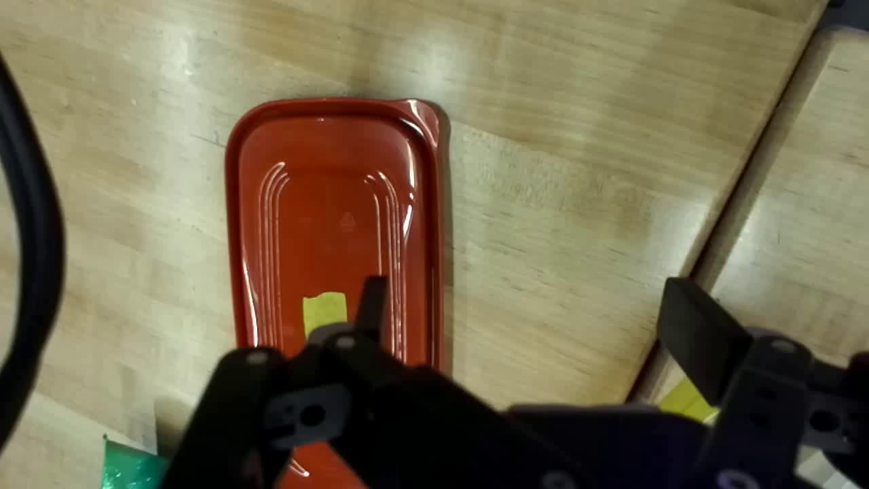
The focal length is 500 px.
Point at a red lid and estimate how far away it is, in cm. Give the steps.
Position in the image: (333, 158)
Edges: (332, 99), (335, 320)
Span in the image = √((335 - 332)² + (320 - 99)²) = 221 px
Real span ≈ 11.3 cm
Depth = focal length × real span / span in the image = 500 × 11.3 / 221 = 25.6 cm
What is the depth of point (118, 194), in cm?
29.3
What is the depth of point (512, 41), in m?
0.22
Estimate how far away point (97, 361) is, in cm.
32.8
